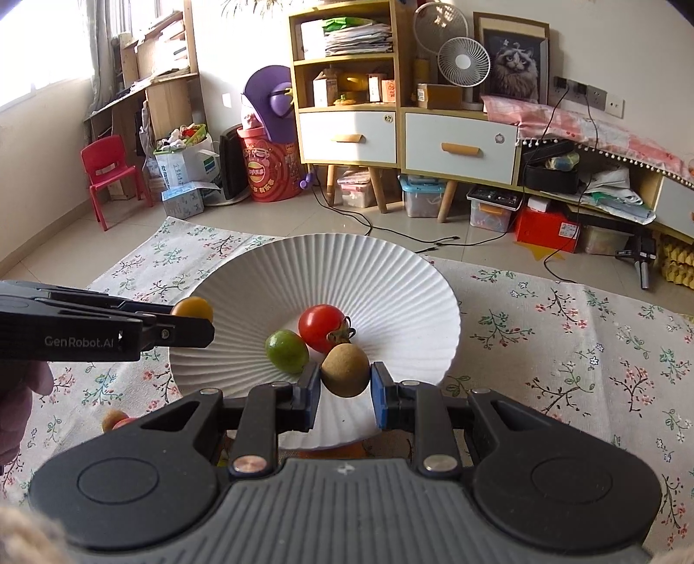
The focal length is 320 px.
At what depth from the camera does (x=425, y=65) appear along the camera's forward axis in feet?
2.892

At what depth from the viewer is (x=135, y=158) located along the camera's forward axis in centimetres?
153.5

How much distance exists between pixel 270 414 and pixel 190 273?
318 millimetres

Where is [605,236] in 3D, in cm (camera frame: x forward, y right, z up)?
(83.4, 90.5, 20.3)

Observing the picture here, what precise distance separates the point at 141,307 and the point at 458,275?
27.5 centimetres

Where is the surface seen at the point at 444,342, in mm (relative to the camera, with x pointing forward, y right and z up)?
(195, 63, -30)

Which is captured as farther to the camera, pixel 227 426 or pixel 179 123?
pixel 179 123

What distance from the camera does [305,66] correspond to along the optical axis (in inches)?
36.99

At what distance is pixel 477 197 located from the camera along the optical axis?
38.12 inches

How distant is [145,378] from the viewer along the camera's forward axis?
0.763 feet

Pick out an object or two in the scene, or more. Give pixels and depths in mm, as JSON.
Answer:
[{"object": "white fan", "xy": [461, 61], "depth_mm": 803}, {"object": "red tomato", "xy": [322, 328], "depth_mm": 219}, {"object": "plate", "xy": [417, 278], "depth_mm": 254}, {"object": "drawer cabinet", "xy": [411, 135], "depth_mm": 926}, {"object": "brown fruit", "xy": [346, 370], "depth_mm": 139}]

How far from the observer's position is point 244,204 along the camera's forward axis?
136.9cm

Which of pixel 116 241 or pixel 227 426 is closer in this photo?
pixel 227 426

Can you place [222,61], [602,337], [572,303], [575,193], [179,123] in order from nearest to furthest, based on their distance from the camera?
[602,337], [572,303], [575,193], [222,61], [179,123]

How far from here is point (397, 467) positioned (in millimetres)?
54

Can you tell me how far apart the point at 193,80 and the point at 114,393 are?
1.844 m

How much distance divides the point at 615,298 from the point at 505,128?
0.755 m

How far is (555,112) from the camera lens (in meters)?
0.729
